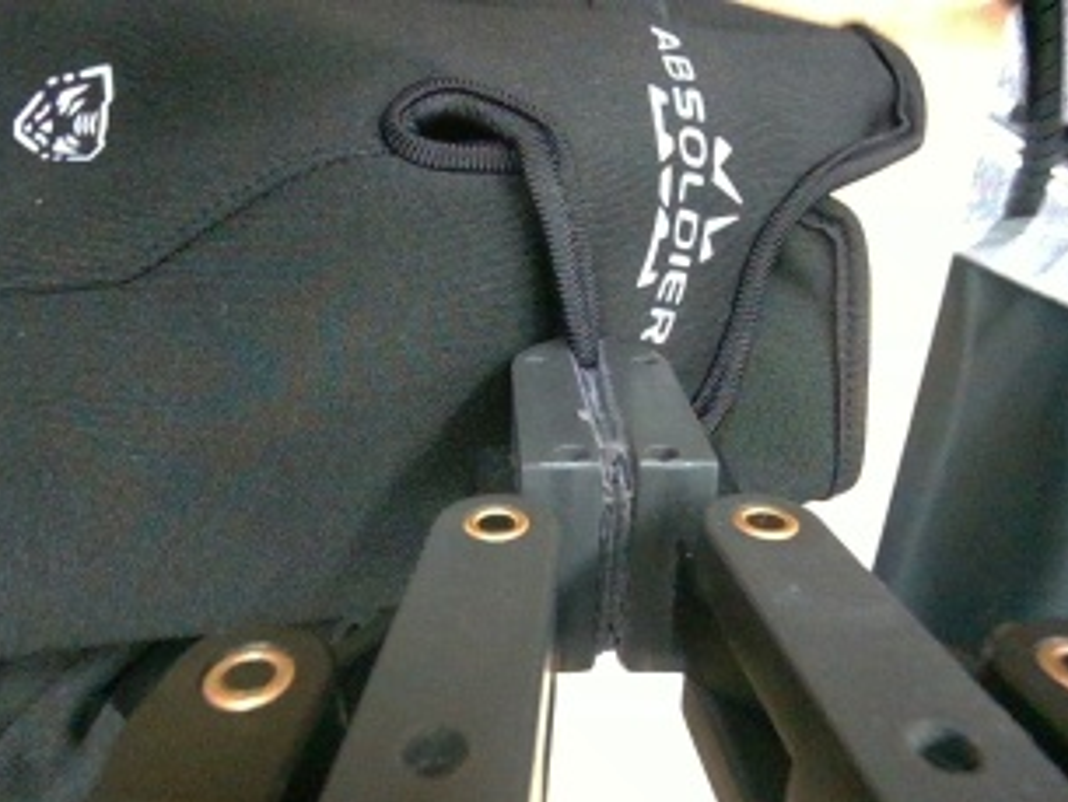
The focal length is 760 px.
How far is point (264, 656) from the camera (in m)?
0.062
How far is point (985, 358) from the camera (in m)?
0.197
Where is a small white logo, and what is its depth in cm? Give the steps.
Location: (61, 127)
Opposite edges: (19, 112), (106, 112)
Apparent span = 106 − 19 = 87 px
Real span ≈ 1.3 cm
Depth = focal length × real span / apparent span = 760 × 1.3 / 87 = 11.4 cm
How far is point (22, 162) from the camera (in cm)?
11.2
